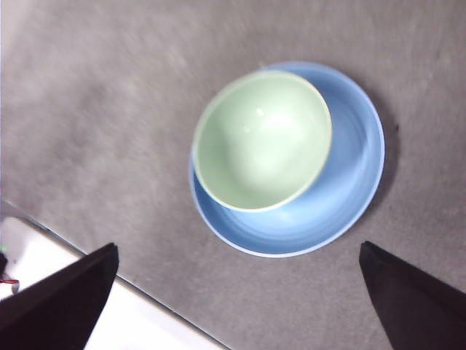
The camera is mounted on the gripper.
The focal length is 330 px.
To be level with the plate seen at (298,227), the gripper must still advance 175 mm.
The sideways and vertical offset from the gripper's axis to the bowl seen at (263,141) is 26 mm right and 25 mm down.
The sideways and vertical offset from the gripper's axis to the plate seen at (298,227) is 58 mm right and 92 mm down.
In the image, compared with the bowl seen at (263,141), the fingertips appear lower.
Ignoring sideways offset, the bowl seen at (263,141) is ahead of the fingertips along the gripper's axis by 244 mm.
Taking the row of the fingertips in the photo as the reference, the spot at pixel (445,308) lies below it.
